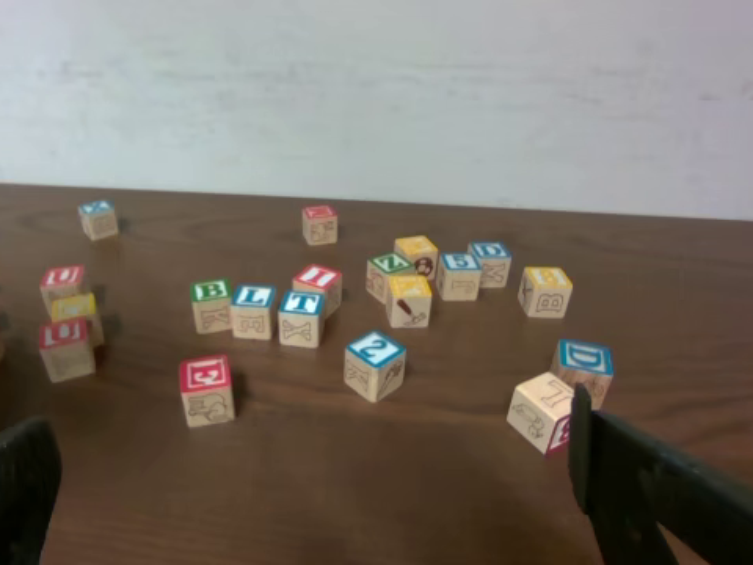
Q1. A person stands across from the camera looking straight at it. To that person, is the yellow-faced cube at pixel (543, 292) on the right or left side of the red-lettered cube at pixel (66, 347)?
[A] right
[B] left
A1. [B]

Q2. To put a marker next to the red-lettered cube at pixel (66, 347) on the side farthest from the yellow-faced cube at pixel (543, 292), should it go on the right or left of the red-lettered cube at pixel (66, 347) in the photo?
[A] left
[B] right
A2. [A]

